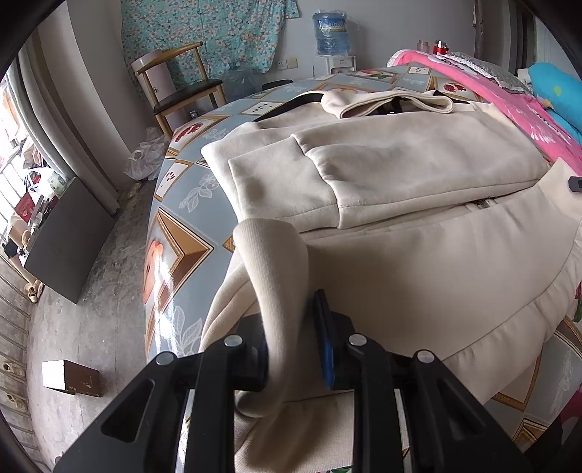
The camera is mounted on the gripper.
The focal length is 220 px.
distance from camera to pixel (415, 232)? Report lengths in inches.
About 5.5 in.
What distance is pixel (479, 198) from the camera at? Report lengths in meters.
About 0.145 m.
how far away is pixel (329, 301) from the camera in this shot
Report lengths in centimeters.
About 12.4 cm.
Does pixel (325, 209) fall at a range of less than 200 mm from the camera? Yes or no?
Yes.
